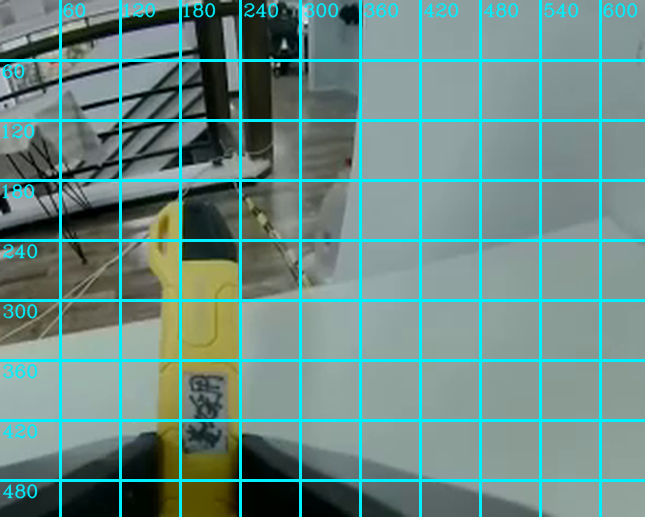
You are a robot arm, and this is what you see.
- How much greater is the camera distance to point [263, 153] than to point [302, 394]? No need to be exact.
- 6 feet
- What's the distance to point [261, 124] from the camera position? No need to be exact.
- 6 feet
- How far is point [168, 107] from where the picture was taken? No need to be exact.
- 6 feet
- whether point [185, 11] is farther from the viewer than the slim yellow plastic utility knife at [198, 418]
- Yes
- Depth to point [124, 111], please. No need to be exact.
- 6 feet
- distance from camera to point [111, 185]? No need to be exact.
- 6 feet
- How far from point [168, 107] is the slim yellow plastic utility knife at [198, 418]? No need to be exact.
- 7 feet
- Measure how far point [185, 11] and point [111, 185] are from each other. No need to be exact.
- 4 feet
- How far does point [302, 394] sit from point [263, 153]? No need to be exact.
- 7 feet
